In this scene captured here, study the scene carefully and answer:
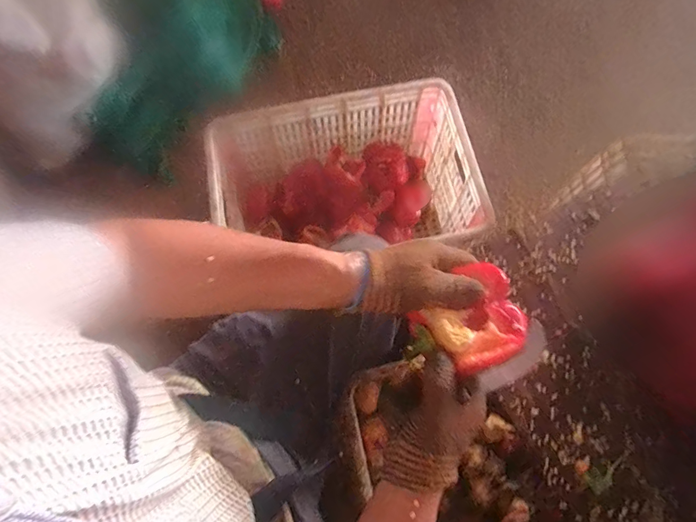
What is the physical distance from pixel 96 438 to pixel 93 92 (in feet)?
3.52

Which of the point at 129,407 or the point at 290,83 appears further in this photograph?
the point at 290,83

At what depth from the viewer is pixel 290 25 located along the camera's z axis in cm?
132.6

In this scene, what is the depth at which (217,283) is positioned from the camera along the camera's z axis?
0.38m

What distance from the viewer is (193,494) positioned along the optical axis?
31.1 cm

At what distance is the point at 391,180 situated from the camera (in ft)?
3.35

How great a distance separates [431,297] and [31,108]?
110.6cm

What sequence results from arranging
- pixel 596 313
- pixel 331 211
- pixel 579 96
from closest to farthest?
pixel 596 313, pixel 331 211, pixel 579 96

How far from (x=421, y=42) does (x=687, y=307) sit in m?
1.07

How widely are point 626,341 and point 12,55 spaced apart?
1.33 m

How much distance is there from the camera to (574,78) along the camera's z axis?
1.30 m

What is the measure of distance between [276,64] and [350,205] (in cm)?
59.1

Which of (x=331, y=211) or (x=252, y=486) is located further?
(x=331, y=211)

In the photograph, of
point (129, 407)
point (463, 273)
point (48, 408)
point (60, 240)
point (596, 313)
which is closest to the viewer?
point (48, 408)

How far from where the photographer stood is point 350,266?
37.8cm

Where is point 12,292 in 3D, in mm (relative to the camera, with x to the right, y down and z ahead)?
(-238, 22, 291)

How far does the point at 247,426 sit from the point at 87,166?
94.4cm

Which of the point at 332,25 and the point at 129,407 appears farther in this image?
the point at 332,25

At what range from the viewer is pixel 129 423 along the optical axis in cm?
26.1

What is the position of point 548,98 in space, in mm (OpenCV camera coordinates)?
(623, -506, 1272)

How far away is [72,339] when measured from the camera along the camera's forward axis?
0.828 ft

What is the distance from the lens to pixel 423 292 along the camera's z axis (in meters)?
0.37

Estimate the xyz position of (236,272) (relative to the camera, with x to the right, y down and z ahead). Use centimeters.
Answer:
(-10.2, 1.1, 37.4)
